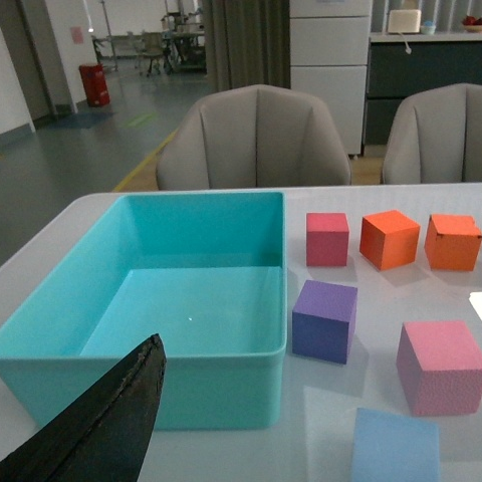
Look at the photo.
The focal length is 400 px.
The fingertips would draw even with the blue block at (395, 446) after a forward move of 90 mm.
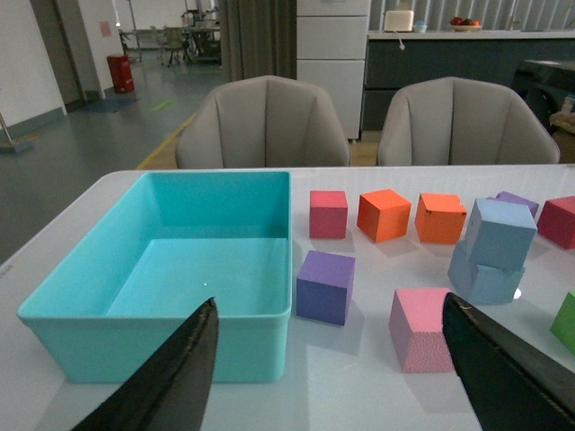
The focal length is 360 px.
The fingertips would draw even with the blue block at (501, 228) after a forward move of 259 mm.
